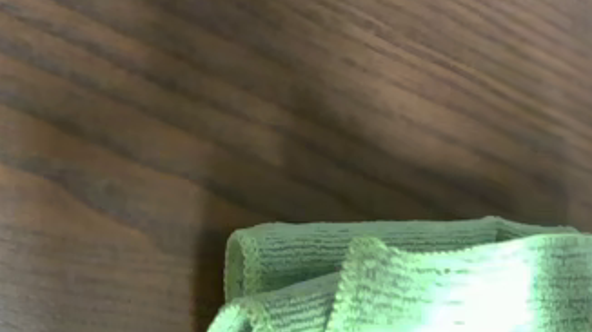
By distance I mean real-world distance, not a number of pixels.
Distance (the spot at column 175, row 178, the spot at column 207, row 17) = 51 mm
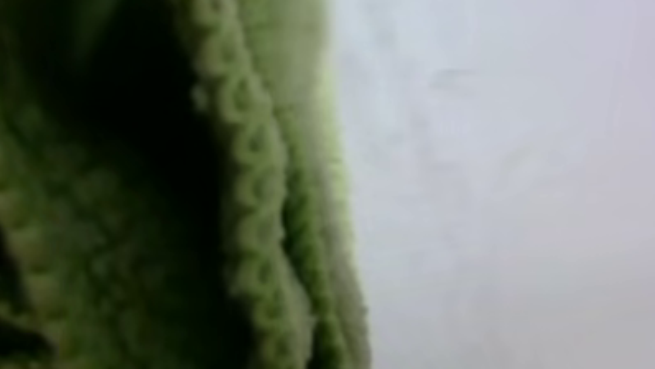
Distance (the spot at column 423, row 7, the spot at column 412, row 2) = 5 mm
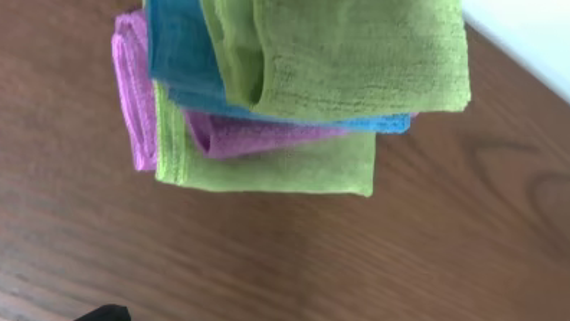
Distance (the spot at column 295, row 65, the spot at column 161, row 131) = 105 mm
